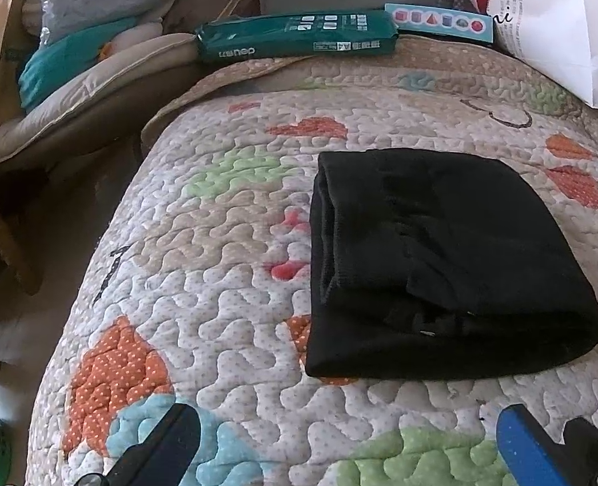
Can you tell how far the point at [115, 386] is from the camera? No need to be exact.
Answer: That's 18 cm.
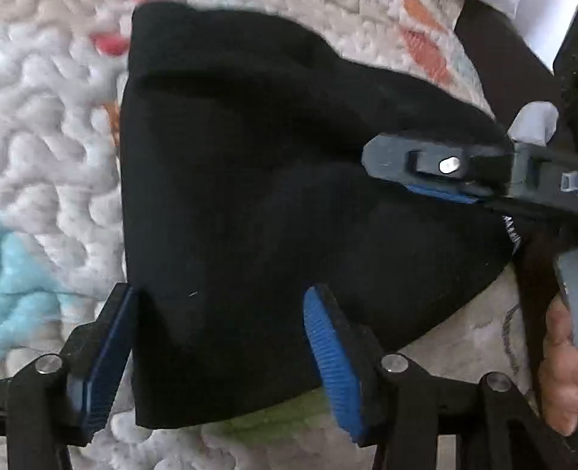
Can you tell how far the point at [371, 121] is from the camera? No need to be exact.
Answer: That's 21 cm.
